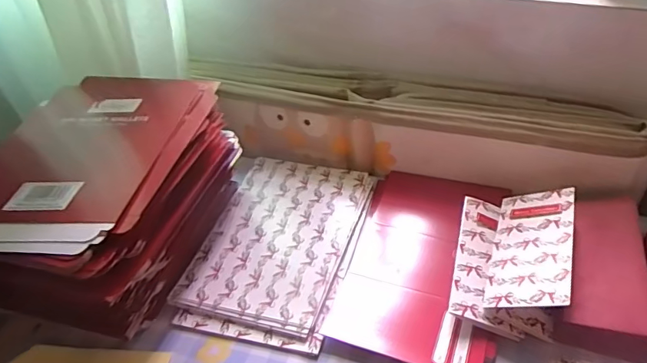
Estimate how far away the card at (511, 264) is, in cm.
52.0
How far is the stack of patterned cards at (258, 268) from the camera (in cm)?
58.5
